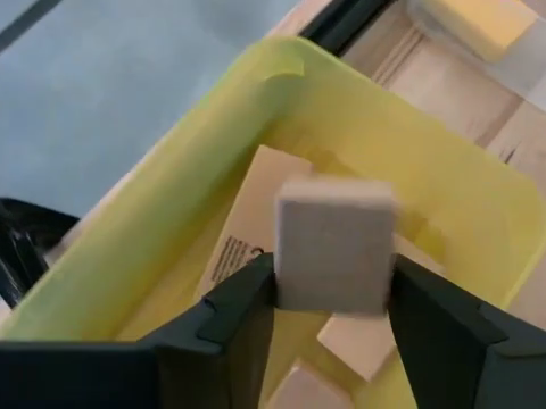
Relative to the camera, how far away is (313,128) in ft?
0.625

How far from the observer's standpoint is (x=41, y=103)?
1305 millimetres

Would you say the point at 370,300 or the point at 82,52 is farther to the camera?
the point at 82,52

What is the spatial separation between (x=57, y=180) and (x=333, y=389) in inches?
50.67

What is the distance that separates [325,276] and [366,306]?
13 millimetres

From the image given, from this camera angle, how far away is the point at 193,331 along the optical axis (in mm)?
63

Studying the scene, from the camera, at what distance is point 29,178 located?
1234 millimetres

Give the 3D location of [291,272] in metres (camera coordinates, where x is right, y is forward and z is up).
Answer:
(0.005, 0.091, -0.017)

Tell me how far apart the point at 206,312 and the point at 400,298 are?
47 mm

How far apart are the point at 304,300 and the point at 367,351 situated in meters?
0.081

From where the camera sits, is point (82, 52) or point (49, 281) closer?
point (49, 281)

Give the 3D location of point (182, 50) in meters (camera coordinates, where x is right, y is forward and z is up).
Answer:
(-0.306, 1.288, 0.527)

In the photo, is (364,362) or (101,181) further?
(101,181)

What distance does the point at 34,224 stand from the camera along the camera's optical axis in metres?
0.190

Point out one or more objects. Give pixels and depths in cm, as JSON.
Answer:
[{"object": "yellow tub", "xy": [454, 170], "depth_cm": 13.6}, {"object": "tan block", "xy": [333, 252], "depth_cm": 8.9}]

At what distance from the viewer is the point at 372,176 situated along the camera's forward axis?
0.186 m

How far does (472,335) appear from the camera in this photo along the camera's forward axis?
0.059m

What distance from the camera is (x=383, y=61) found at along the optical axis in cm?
20.7
